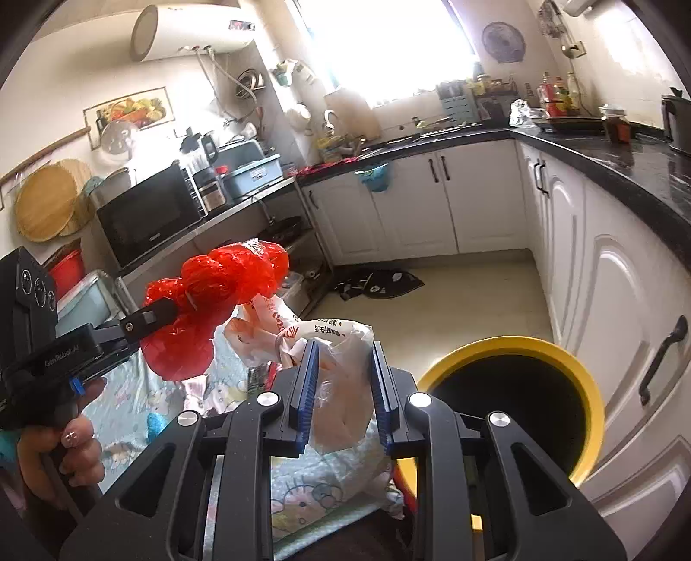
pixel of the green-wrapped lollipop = no green-wrapped lollipop in this image
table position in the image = (301, 487)
